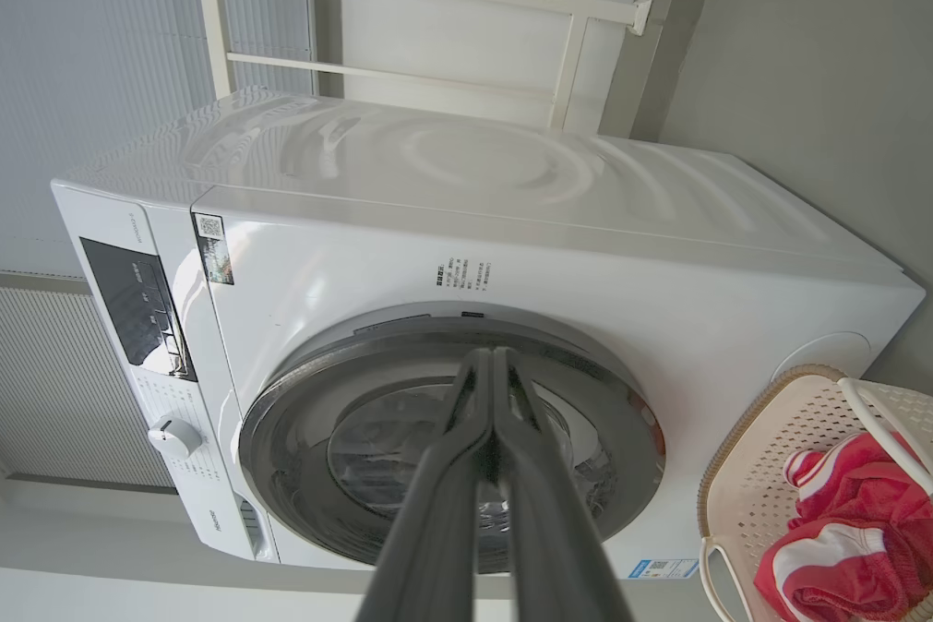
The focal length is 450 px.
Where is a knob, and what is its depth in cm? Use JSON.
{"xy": [173, 436], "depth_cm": 53.3}
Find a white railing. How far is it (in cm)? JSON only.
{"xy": [587, 9], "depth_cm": 108.8}
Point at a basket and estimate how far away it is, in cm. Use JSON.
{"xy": [808, 411], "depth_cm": 48.4}
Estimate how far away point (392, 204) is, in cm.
43.7
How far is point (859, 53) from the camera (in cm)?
55.0
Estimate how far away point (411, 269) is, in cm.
41.4
